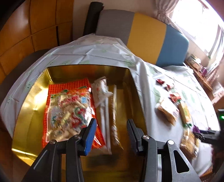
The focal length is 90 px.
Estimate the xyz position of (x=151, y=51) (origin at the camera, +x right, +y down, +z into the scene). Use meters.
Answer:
(0.434, -0.505, 0.758)

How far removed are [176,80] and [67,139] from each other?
52.9cm

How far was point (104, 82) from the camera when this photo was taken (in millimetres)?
233

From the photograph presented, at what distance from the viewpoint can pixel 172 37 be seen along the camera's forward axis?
58.7 cm

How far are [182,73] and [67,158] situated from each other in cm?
107.9

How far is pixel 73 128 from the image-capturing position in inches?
5.79

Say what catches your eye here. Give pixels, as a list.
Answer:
- gold tin (28, 106)

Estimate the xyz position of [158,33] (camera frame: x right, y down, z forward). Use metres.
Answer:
(0.498, -0.676, 0.610)

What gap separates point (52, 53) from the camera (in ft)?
1.219

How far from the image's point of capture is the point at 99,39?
57.6cm

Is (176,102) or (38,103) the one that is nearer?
(38,103)

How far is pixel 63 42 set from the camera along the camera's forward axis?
886 millimetres

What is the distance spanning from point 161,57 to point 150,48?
17.1 cm

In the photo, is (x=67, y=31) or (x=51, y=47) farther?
(x=67, y=31)

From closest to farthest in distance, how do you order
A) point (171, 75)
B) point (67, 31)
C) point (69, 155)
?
point (69, 155)
point (171, 75)
point (67, 31)

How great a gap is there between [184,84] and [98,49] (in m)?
0.541

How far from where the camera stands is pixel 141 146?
0.067 metres

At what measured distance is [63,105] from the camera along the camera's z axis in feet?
0.615
